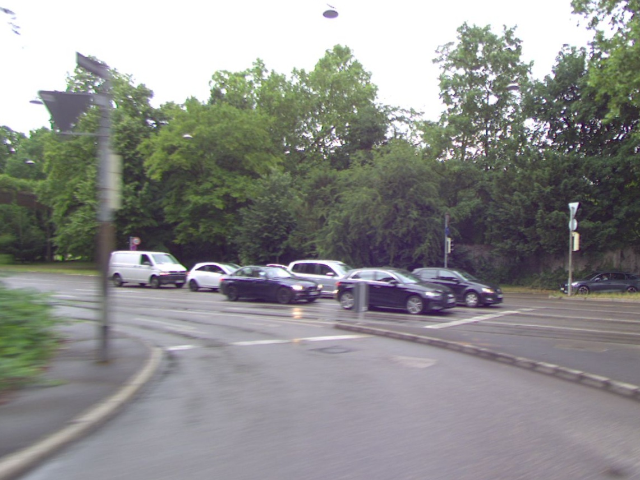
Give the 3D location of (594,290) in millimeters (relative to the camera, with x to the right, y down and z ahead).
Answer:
(13897, 2437, 26928)

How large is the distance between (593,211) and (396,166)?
1227 centimetres

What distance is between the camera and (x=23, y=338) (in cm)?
881

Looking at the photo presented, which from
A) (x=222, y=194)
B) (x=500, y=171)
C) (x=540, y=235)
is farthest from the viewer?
(x=222, y=194)

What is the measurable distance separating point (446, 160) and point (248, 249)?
16.7 m

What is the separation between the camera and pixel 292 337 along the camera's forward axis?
1216 centimetres

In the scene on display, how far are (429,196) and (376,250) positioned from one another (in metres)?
9.25

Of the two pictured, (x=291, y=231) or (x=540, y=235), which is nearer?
(x=540, y=235)

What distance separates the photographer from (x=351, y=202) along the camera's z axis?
3644 cm

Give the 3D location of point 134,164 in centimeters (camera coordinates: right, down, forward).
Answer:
(-1596, -627, 5054)

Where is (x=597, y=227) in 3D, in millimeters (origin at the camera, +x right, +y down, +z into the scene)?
(16444, -724, 31697)

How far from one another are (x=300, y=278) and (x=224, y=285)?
11.8ft

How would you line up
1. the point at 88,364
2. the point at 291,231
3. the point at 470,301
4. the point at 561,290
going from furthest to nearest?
the point at 291,231, the point at 561,290, the point at 470,301, the point at 88,364

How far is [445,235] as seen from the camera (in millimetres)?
35905

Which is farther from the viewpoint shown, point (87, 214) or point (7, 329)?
point (87, 214)

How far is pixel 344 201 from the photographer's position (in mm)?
39048

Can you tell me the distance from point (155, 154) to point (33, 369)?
40.1 metres

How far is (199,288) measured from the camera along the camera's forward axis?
3079 centimetres

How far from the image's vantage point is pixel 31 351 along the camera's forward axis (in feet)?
29.6

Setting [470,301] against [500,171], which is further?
[500,171]

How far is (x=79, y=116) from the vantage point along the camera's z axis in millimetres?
8727

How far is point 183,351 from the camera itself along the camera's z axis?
10317mm

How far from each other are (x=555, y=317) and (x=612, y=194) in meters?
20.0
